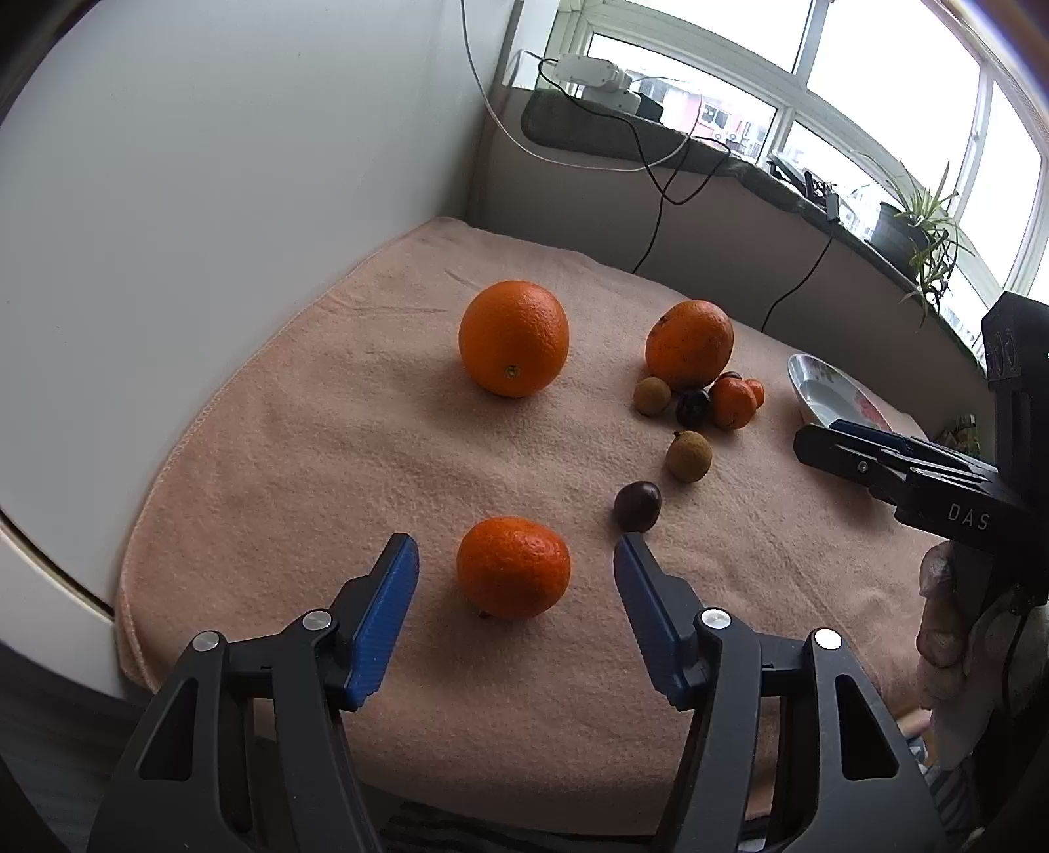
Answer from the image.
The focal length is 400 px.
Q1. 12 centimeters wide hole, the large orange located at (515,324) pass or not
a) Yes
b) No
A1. a

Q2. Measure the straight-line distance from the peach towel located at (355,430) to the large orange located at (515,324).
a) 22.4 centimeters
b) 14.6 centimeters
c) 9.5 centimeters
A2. c

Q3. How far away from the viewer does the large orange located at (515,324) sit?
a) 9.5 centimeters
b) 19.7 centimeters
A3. b

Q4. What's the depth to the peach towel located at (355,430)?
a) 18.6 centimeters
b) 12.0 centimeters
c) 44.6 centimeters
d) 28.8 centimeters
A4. a

